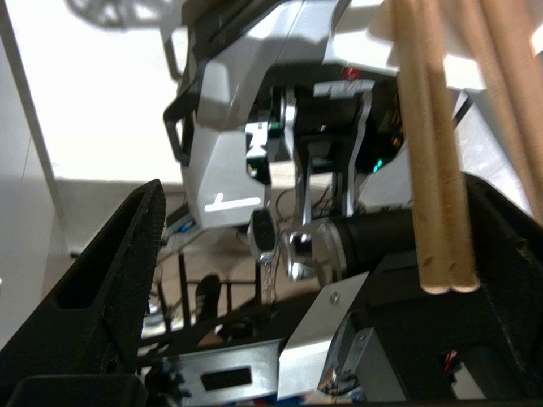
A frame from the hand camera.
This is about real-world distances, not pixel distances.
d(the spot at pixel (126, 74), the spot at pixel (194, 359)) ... 64.7cm
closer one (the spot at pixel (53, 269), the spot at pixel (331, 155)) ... The spot at pixel (331, 155)
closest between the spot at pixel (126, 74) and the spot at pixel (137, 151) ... The spot at pixel (126, 74)
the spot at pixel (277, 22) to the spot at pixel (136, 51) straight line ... 39.6cm
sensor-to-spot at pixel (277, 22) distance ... 47.3cm
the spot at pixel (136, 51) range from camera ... 74.4cm
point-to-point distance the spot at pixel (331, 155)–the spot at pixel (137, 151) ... 52.7cm
